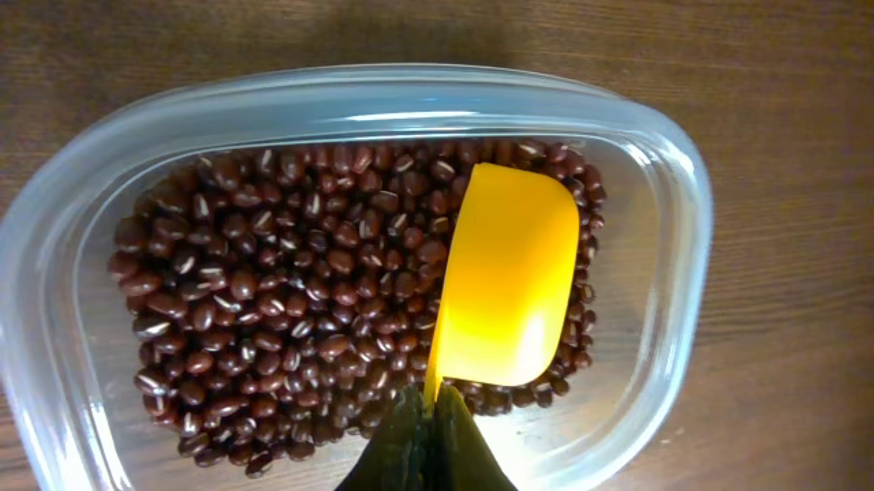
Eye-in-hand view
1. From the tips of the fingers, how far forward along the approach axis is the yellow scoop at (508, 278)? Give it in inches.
0.7 in
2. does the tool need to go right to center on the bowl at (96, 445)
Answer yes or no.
no
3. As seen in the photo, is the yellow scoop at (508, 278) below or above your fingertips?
above
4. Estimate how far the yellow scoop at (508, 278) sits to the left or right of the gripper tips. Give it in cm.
right 1.8 cm
